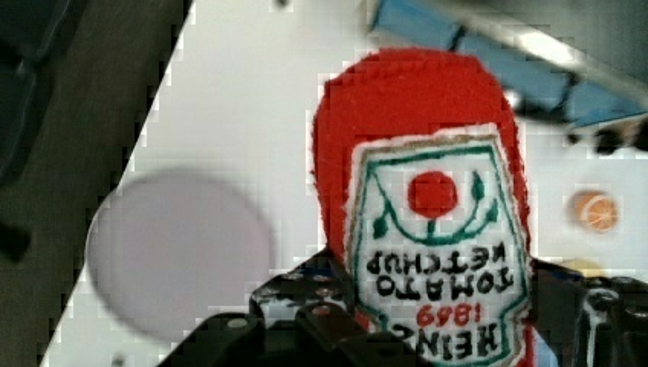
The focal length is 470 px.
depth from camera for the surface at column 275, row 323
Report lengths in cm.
11.0
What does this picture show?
A dark gripper is at a red fabric ketchup item with a white label, above a white surface with a pale round disc, a small orange slice and some blue objects nearby.
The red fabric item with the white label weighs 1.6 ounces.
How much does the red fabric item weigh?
1.6 ounces
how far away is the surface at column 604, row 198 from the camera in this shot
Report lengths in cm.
58.1
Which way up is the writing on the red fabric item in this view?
The writing is upside down in this view.
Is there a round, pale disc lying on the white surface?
Yes, there is.
